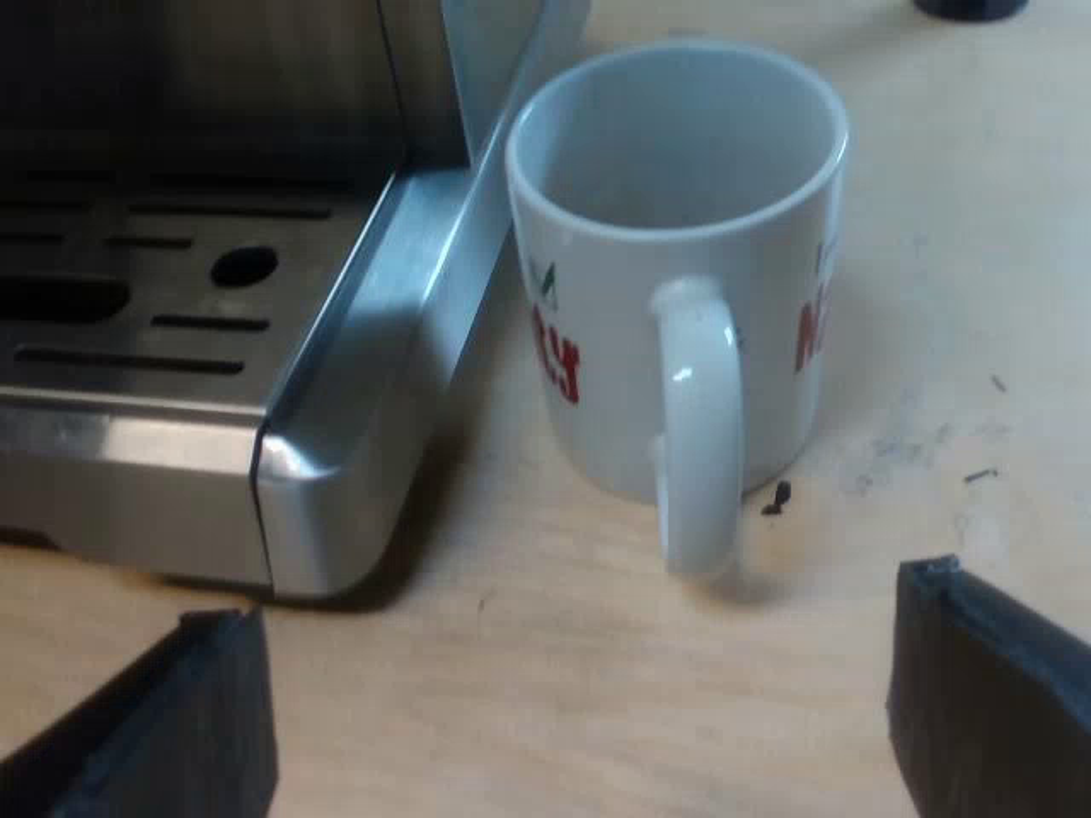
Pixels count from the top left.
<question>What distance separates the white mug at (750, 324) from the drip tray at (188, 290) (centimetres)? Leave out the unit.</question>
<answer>16</answer>
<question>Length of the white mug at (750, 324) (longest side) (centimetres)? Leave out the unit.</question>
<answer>12</answer>
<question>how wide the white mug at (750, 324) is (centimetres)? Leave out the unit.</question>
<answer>8</answer>
